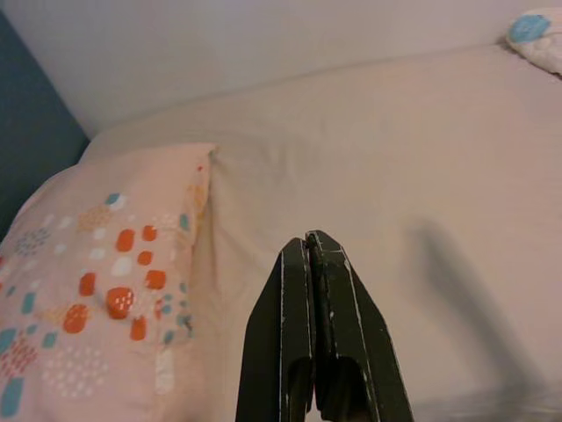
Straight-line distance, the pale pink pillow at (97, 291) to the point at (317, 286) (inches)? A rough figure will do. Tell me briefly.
About 18 inches apart.

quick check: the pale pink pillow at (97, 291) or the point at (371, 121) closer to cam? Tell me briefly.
The pale pink pillow at (97, 291).

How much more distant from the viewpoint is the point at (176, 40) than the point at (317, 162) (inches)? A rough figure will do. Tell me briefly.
By about 6 inches.

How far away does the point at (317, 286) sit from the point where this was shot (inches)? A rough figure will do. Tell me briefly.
It's roughly 3 inches from the lens.

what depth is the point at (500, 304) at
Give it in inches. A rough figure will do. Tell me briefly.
The camera is 18 inches from the point at (500, 304).

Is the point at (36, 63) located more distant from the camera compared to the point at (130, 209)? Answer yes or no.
yes

